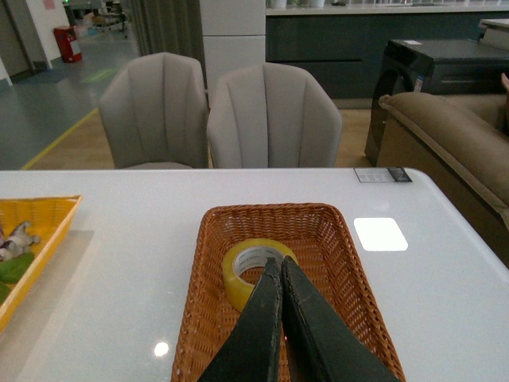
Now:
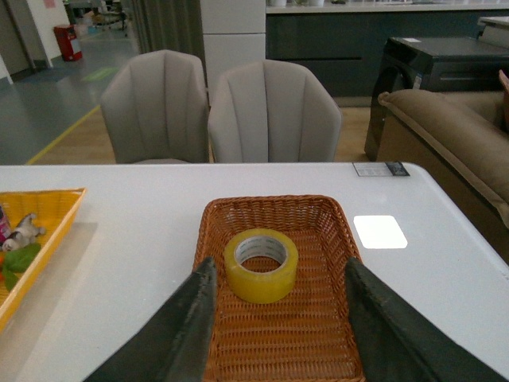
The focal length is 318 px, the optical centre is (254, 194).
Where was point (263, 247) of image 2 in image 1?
[263, 257]
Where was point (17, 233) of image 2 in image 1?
[10, 242]
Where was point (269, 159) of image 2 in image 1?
[269, 164]
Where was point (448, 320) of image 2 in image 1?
[453, 334]
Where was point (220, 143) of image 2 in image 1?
[219, 147]
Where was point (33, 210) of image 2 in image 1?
[28, 218]
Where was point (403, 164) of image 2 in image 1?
[405, 169]
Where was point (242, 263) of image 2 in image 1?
[241, 275]
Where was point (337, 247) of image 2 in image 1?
[339, 257]
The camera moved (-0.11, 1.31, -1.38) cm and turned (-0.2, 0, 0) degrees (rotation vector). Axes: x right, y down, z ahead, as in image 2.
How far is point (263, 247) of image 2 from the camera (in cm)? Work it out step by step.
In image 1: (263, 257)
Lens distortion: small
Corrected for the turn = (263, 257) rotated by (0.2, 0, 0) degrees = (263, 256)
Shift in y = 256 − 247 = 9 px, too small to triangulate
Depth ≈ 52.4 cm
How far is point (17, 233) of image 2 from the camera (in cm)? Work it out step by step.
In image 1: (10, 242)
Lens distortion: small
Corrected for the turn = (10, 242) rotated by (0.2, 0, 0) degrees = (10, 241)
Shift in y = 241 − 233 = 8 px, too small to triangulate
Depth ≈ 55.4 cm
